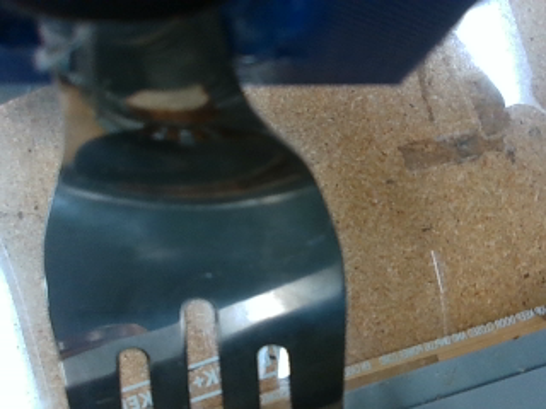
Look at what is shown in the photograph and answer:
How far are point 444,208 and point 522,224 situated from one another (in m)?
0.031

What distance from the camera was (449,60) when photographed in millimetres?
211

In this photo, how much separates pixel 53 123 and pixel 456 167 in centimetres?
17.4

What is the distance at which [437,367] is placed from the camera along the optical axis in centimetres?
15.5

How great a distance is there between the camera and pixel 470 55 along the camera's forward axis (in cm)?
21.0

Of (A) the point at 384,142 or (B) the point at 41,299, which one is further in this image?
(B) the point at 41,299

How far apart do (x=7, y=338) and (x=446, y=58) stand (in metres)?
0.229

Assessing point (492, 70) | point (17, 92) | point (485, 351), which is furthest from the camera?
point (17, 92)

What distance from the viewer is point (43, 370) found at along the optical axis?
0.241m

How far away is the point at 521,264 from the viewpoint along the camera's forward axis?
8.43 inches

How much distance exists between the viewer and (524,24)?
0.677 feet

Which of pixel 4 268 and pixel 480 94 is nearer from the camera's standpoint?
pixel 480 94

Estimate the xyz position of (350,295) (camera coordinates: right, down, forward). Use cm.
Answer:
(3.0, 4.0, 22.3)

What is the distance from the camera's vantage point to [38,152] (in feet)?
0.765

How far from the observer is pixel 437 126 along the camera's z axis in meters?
0.213

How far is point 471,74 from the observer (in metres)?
0.210

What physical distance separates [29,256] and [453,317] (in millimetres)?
188

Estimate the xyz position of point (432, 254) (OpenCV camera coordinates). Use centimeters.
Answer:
(6.3, 2.2, 21.8)

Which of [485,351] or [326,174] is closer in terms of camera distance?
[485,351]

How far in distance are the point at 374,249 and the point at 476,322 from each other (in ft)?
0.169

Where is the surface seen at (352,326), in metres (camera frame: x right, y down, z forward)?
(0.030, 0.053, 0.224)

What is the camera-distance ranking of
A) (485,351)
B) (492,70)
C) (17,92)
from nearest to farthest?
1. (485,351)
2. (492,70)
3. (17,92)

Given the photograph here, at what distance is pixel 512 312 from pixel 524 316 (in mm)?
68
